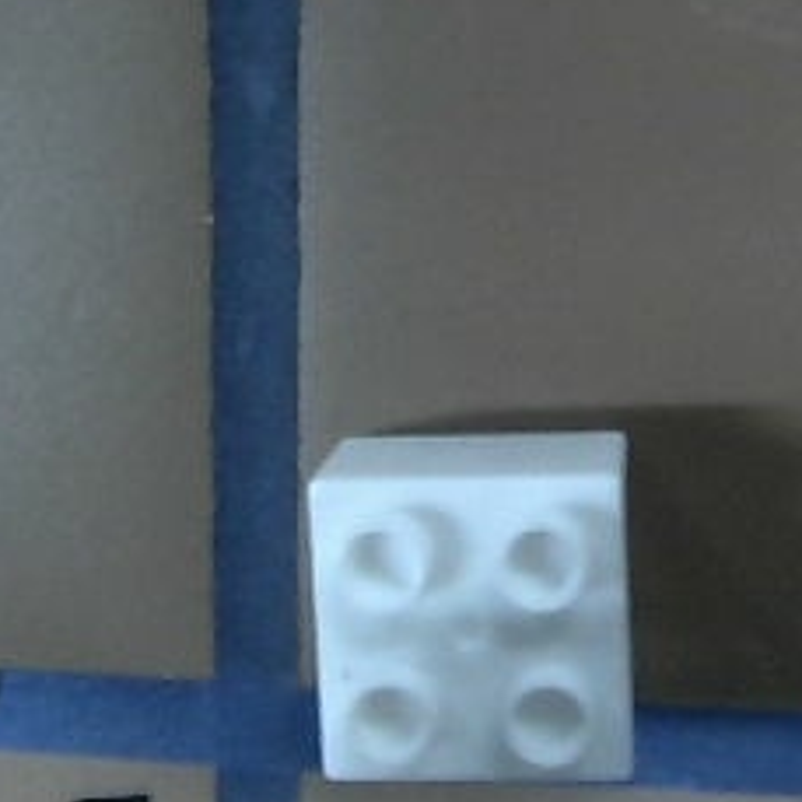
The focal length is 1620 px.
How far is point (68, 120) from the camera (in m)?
0.18
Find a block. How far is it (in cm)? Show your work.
Pixel: (471, 579)
Opposite edges: (466, 439), (474, 779)
Size in the image = √((474 − 466)² + (779 − 439)²) = 340 px
Real size ≈ 3.5 cm
Depth = focal length × real size / size in the image = 1620 × 3.5 / 340 = 16.7 cm
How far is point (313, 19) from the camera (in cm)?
18.1
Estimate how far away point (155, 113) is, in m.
0.18
